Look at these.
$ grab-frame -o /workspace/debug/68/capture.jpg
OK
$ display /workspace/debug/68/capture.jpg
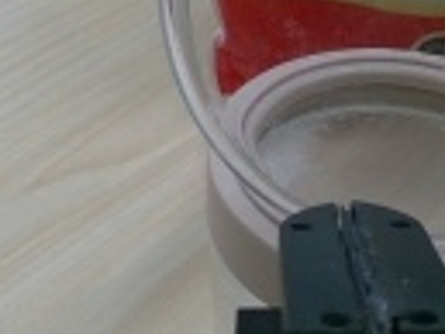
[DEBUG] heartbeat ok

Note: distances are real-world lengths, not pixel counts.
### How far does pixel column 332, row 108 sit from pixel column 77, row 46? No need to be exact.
22 cm.

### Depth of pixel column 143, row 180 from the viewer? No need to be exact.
29 cm.

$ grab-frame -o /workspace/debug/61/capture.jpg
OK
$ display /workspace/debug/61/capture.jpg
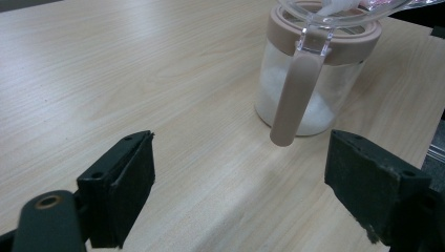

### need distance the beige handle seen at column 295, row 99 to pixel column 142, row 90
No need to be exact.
17 cm.

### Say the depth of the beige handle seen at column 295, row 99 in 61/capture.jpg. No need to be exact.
14 cm.

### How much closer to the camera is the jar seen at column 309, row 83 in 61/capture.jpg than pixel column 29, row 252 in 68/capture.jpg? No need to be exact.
12 cm.

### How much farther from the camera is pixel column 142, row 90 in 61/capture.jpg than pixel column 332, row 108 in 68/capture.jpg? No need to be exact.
7 cm.

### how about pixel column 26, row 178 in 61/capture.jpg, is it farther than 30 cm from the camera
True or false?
False.

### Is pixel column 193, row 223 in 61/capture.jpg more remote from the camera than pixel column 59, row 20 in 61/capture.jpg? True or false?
False.

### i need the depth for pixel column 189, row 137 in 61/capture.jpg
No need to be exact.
20 cm.

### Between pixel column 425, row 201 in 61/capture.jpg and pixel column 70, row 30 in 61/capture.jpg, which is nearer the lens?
Pixel column 425, row 201 in 61/capture.jpg.

